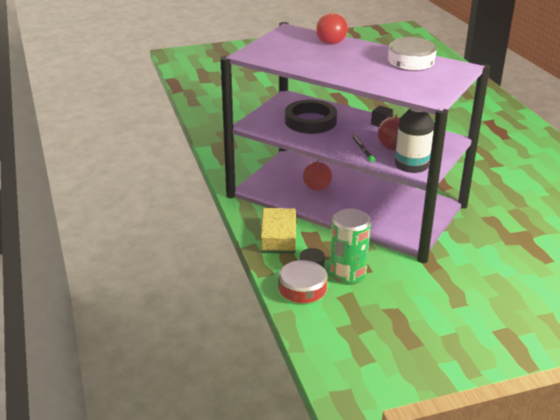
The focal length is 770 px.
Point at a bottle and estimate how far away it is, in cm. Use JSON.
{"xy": [414, 141], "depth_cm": 134.8}
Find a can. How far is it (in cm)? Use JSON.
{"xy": [303, 282], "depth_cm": 131.9}
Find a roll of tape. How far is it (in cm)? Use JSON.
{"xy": [309, 123], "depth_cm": 149.4}
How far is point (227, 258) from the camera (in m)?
2.844
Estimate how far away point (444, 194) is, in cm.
161.7
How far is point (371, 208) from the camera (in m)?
1.555
